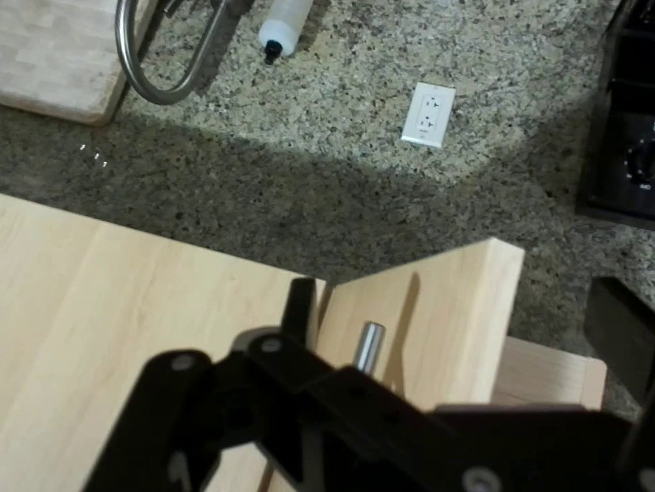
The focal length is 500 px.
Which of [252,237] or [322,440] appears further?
[252,237]

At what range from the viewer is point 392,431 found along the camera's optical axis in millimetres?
81

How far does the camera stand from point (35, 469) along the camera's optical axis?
0.446 meters

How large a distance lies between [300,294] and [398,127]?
73.3 centimetres

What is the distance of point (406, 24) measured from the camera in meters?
0.879

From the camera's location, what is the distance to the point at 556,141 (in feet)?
2.552

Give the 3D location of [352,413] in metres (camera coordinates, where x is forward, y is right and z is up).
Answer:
(0.086, 0.004, -0.029)

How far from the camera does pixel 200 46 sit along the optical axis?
34.91 inches

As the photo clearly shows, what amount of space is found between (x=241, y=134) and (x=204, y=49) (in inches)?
6.46

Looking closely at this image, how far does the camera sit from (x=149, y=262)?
1.615 feet

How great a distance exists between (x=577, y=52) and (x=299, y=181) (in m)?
0.513

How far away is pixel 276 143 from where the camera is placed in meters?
0.859

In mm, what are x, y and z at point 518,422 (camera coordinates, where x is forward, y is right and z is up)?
(91, 35, -33)

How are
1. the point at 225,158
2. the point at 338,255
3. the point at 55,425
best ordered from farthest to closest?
the point at 225,158 > the point at 338,255 > the point at 55,425

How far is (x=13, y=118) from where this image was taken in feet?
3.137

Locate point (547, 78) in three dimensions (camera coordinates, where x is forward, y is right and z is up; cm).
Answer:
(80.9, 36.5, 27.7)

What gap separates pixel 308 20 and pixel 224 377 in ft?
3.009

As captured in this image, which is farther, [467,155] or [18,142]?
[18,142]

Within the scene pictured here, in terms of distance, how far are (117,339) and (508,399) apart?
350 mm

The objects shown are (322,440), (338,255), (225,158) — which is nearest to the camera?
(322,440)

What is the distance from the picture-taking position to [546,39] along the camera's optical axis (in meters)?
0.828

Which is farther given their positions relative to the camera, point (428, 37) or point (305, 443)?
point (428, 37)

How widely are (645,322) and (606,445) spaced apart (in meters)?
0.055
